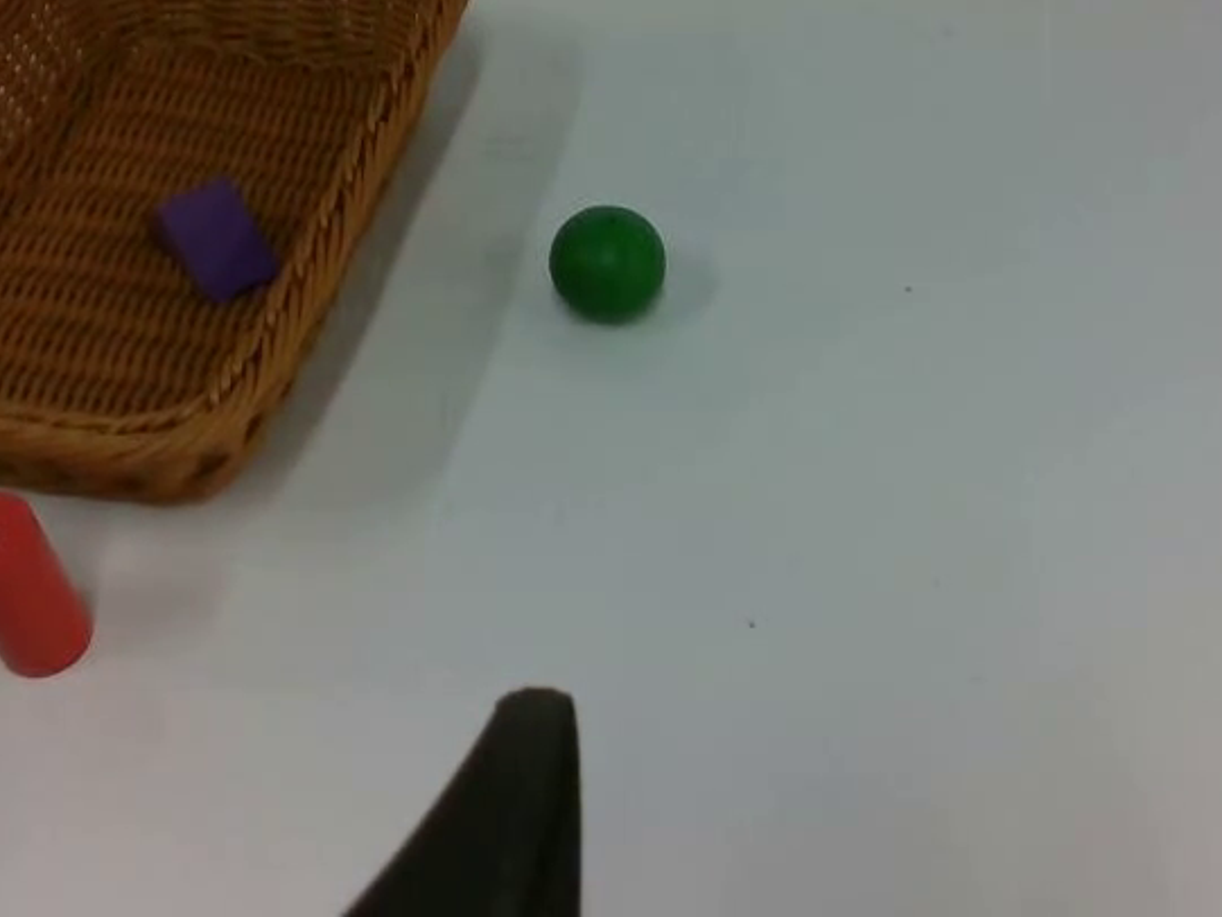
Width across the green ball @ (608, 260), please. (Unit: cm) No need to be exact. about 4 cm
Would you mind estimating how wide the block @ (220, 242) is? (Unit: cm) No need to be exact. about 3 cm
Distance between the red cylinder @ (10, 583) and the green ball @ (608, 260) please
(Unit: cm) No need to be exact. about 23 cm
